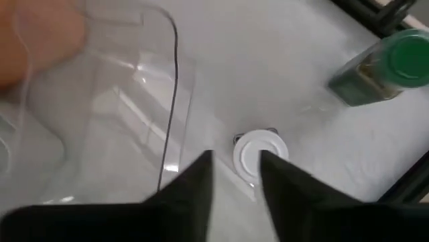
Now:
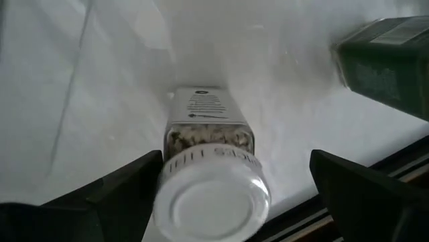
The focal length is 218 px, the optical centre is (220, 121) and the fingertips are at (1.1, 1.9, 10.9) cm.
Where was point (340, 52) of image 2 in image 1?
[331, 87]
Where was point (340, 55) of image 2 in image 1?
[332, 89]
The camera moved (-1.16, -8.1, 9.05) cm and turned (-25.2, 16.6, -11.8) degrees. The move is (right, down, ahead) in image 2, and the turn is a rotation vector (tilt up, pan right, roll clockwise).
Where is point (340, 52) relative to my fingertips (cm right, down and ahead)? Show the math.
Match in image 1: (331, 87)
Lens distortion: small
With the camera's turn undone = (331, 87) rotated by (25.2, -16.6, 11.8) degrees = (285, 5)
Disparity in x = 285 - 340 = -55 px
Pixels from centre = 285 - 220 = 65 px
Depth = (focal length · move right - pixels from centre · move ahead) / disparity = (218 · (-1.16) - 65 · 9.05) / (-55) = (-252.88 - 588.25) / (-55) = -841.13 / (-55) = 15.3 cm
Right of the camera = (x - centre x) · depth / focal length = (340 - 220) · 15.3 / 218 = 8.4 cm
Down from the camera = (y - centre y) · depth / focal length = (52 - 121) · 15.3 / 218 = -4.8 cm
Offset = (right, down, depth) - fingertips = (8.4, -4.8, 15.3) - (1.1, 1.9, 10.9) = (7.3, -6.7, 4.4) cm
Is that point where the fingertips would close? no
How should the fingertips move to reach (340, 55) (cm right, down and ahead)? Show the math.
Match in image 1: (332, 89)
Lens distortion: small
With the camera's turn undone = (332, 89) rotated by (25.2, -16.6, 11.8) degrees = (285, 7)
Disparity in x = 285 - 340 = -55 px
Pixels from centre = 285 - 220 = 65 px
Depth = (focal length · move right - pixels from centre · move ahead) / disparity = (218 · (-1.16) - 65 · 9.05) / (-55) = (-252.88 - 588.25) / (-55) = -841.13 / (-55) = 15.3 cm
Right of the camera = (x - centre x) · depth / focal length = (340 - 220) · 15.3 / 218 = 8.4 cm
Down from the camera = (y - centre y) · depth / focal length = (55 - 121) · 15.3 / 218 = -4.6 cm
Offset = (right, down, depth) - fingertips = (8.4, -4.6, 15.3) - (1.1, 1.9, 10.9) = (7.3, -6.5, 4.4) cm
Is that point where the fingertips would close? no
